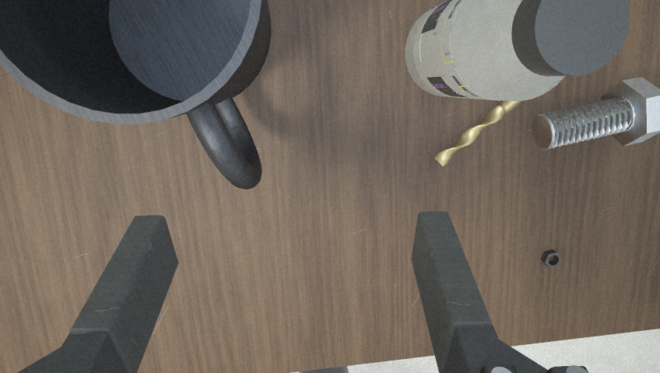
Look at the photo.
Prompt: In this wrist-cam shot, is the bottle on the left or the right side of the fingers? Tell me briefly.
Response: Easy: right.

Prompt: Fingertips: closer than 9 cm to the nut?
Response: Nope.

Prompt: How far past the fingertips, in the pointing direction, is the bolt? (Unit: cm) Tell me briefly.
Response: 9.7 cm in the pointing direction.

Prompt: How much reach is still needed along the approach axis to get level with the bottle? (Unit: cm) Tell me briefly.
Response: Roughly 3.9 cm ahead of the tips.

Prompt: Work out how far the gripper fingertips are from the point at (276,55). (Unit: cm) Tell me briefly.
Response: 12.0 cm, roughly.

